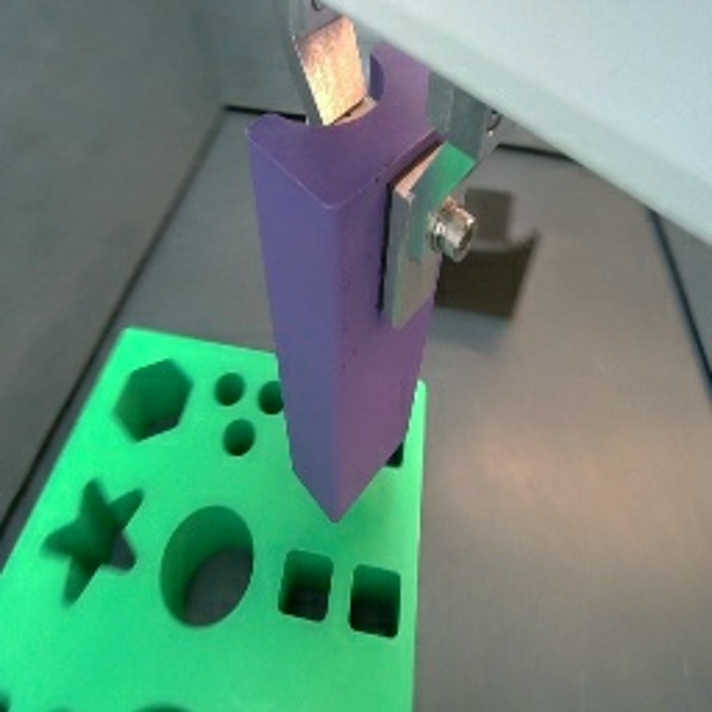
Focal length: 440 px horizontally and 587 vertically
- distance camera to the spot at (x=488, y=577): 29.7 cm.
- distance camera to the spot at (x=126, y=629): 23.0 cm.
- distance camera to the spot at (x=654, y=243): 47.6 cm.
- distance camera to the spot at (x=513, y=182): 52.6 cm.
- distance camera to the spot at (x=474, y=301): 41.2 cm.
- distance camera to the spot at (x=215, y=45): 56.0 cm.
